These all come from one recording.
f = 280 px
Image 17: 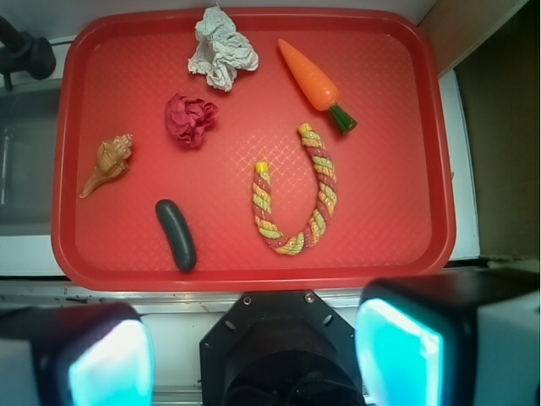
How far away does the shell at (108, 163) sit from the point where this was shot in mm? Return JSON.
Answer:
{"value_mm": 282}
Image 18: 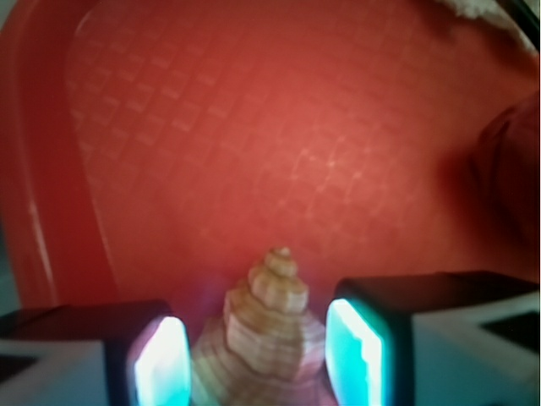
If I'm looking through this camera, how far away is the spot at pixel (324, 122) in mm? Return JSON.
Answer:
{"value_mm": 95}
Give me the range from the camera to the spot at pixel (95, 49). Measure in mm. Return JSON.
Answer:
{"value_mm": 92}
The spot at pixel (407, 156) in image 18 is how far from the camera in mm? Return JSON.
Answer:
{"value_mm": 96}
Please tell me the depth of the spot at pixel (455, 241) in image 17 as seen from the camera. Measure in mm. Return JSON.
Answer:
{"value_mm": 286}
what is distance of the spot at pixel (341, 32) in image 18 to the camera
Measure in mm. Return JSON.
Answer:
{"value_mm": 98}
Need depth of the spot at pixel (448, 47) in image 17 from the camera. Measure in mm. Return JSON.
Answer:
{"value_mm": 291}
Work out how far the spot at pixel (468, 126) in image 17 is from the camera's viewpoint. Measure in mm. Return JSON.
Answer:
{"value_mm": 314}
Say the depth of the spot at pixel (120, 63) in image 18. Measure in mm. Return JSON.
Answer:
{"value_mm": 93}
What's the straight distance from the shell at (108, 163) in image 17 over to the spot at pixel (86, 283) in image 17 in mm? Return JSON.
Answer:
{"value_mm": 123}
